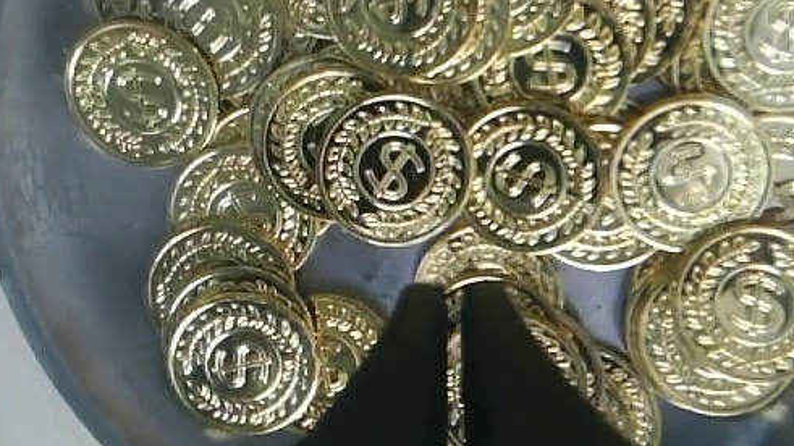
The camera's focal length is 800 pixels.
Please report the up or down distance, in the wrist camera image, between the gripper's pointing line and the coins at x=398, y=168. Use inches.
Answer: 0.3 up
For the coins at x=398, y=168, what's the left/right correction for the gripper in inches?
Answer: 0.4 to the left
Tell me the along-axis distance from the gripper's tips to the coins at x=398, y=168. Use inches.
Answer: 1.9
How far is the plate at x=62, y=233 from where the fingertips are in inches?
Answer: 3.9
